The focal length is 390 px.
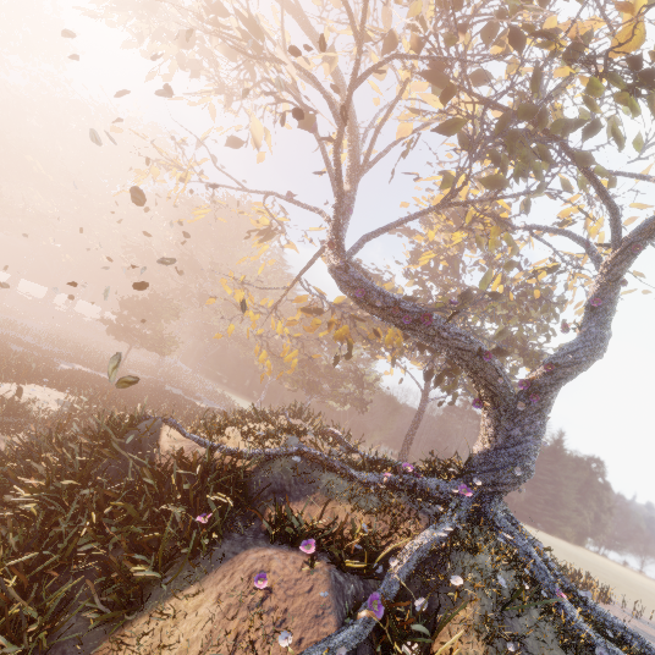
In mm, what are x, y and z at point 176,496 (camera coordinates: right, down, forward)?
(-3272, 3720, 8659)

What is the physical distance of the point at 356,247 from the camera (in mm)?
14684

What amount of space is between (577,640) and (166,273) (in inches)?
2131

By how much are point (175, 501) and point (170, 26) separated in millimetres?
24210

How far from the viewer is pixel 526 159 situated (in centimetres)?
1119

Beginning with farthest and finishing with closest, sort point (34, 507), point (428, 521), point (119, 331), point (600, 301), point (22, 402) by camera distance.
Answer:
point (119, 331) > point (22, 402) > point (600, 301) > point (428, 521) > point (34, 507)

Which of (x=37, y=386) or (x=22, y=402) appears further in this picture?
(x=37, y=386)

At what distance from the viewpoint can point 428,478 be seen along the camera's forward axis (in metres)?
11.4

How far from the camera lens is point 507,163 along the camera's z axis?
11.3 meters

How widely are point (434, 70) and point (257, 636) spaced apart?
15.3m

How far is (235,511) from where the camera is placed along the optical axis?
9.15 metres

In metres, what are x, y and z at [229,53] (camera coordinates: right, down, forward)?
(-4.18, -11.83, 17.67)

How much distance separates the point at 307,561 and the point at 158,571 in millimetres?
2848

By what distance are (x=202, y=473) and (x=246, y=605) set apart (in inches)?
157

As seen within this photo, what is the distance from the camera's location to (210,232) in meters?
54.7

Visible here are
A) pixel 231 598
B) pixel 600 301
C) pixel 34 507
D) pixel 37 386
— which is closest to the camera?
pixel 231 598

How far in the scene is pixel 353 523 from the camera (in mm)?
8743

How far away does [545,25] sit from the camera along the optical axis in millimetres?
10631

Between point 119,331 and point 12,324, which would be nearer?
point 119,331

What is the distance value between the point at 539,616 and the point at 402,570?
10.9 ft

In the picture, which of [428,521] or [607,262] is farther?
[607,262]

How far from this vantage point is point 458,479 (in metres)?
11.8

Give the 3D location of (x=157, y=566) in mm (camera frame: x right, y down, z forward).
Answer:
(-3261, 4621, 7607)
